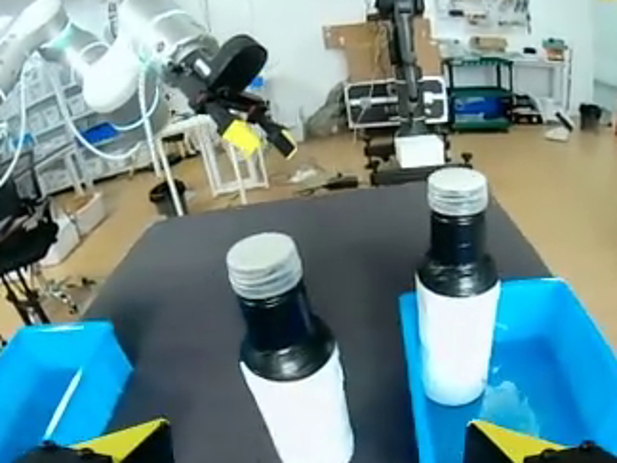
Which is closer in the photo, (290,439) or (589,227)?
(290,439)

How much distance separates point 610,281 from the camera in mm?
1487

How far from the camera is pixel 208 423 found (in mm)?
347

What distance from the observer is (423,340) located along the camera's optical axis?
307mm

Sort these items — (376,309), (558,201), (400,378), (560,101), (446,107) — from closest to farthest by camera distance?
(400,378) → (376,309) → (558,201) → (446,107) → (560,101)

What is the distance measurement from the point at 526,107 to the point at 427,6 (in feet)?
4.983

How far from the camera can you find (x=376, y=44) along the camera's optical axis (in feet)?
12.251

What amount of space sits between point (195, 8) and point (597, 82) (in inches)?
183.00

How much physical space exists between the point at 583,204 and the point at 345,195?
6.981 ft

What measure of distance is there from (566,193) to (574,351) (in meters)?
2.489

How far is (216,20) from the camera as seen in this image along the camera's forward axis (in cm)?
389.3

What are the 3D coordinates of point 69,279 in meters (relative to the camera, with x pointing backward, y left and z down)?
(-2.343, 1.600, 0.263)

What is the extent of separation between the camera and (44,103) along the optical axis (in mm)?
3936

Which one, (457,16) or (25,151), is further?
(457,16)

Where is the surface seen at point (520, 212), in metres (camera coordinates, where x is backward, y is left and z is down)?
(-2.152, -1.244, -0.145)

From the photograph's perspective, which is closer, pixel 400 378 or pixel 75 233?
pixel 400 378

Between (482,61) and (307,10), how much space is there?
186.6 cm

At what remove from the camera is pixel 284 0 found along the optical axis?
3.766 meters

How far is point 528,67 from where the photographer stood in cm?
379.1

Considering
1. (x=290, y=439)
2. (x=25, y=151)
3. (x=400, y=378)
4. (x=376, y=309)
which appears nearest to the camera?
(x=290, y=439)

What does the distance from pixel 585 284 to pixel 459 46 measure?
129.31 inches

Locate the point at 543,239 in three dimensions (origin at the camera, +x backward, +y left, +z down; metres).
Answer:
(-1.884, -1.241, 0.007)

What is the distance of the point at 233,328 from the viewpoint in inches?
18.72
